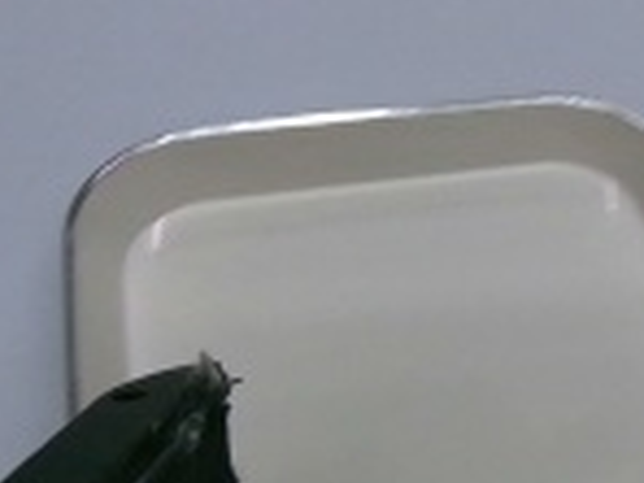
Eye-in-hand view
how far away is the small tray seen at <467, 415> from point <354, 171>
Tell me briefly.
Roughly 0.088 meters.

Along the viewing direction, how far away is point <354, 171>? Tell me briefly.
Its depth is about 0.282 meters.

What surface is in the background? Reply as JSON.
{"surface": "plain, smooth, blue-grey"}

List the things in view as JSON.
["pale tray with rounded corners and a shiny rim", "dark gripper finger"]

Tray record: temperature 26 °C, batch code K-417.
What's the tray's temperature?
The tray's temperature is 26 °C.

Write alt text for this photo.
A dark gripper finger reaches over a pale, round-cornered tray on a blue-grey surface.

